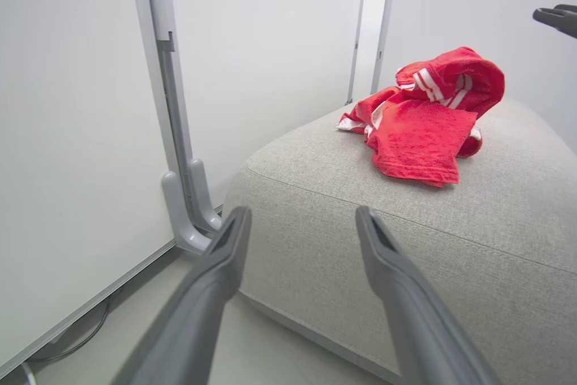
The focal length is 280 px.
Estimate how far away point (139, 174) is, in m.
0.514
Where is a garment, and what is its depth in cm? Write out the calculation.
Location: (416, 117)
Edges: (379, 169), (489, 61)
Apparent size = √((489 − 379)² + (169 − 61)²) = 154 px
Real size ≈ 17.5 cm
Depth = focal length × real size ÷ apparent size = 280 × 17.5 ÷ 154 = 31.8 cm
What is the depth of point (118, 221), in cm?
50.0
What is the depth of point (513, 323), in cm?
25.8
